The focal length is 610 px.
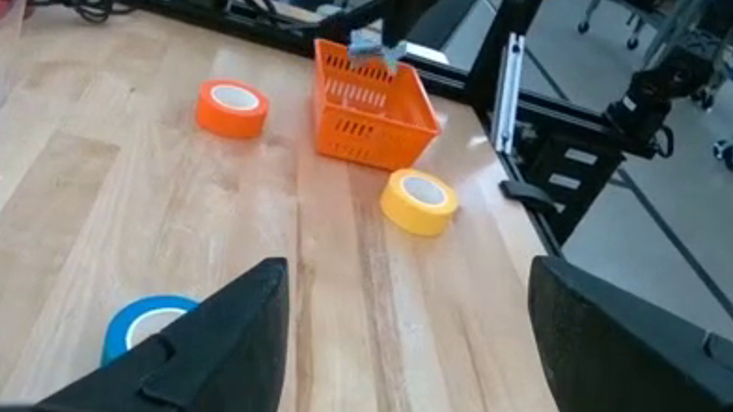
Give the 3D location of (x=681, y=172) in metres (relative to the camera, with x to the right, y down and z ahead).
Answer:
(1.707, -0.184, 3.295)

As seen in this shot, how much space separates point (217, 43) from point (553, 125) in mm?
441

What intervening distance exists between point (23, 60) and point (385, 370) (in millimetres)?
394

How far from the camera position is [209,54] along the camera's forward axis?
2.043 ft

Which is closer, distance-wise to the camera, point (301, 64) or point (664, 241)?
point (301, 64)

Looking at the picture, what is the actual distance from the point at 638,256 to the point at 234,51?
2116 millimetres

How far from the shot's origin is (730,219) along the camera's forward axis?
296.8cm

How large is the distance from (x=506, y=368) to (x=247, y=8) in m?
0.523

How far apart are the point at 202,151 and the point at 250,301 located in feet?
1.360

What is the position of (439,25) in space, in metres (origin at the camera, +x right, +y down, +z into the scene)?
(0.149, -0.373, 1.228)

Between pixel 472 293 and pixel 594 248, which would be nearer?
pixel 472 293

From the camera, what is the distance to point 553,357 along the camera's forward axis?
0.098 metres

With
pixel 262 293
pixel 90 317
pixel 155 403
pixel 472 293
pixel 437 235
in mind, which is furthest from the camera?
pixel 437 235

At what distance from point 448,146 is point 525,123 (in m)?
0.195

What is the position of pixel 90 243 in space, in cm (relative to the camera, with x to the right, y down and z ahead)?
(-16.7, 2.2, 36.1)

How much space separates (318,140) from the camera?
532 mm

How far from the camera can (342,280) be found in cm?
41.4

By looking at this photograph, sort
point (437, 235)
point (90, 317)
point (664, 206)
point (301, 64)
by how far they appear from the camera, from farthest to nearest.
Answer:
1. point (664, 206)
2. point (301, 64)
3. point (437, 235)
4. point (90, 317)

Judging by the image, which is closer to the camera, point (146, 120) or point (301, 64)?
point (146, 120)

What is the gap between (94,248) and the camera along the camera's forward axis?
0.359 m

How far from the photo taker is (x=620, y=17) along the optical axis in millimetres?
5057

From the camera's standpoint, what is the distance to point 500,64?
734 mm

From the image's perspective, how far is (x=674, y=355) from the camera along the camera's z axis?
70 mm
